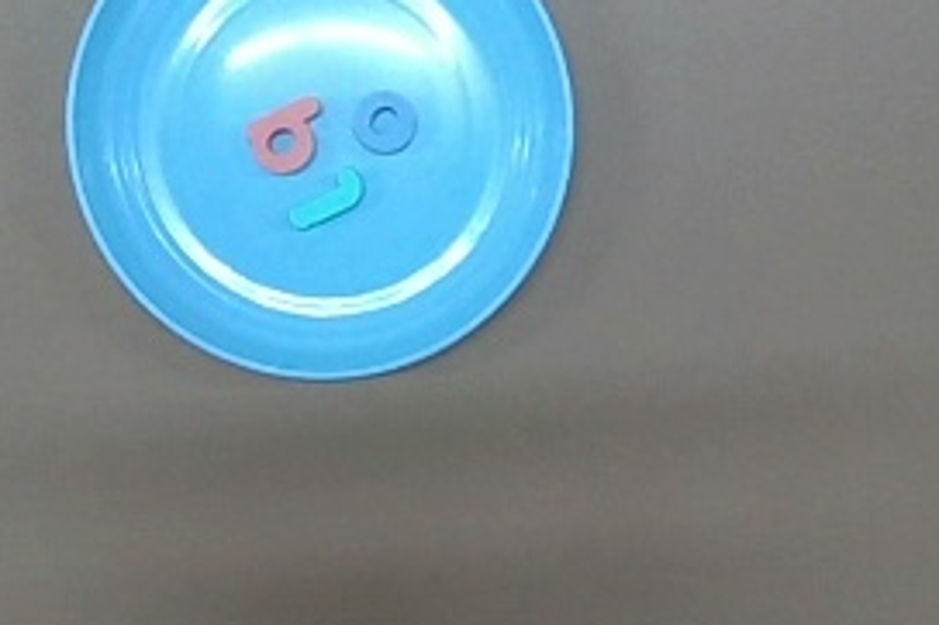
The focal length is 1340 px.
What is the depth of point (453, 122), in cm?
53.9
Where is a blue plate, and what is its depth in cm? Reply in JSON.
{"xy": [322, 81], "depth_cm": 53.7}
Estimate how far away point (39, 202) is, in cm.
54.7
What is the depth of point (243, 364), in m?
0.53
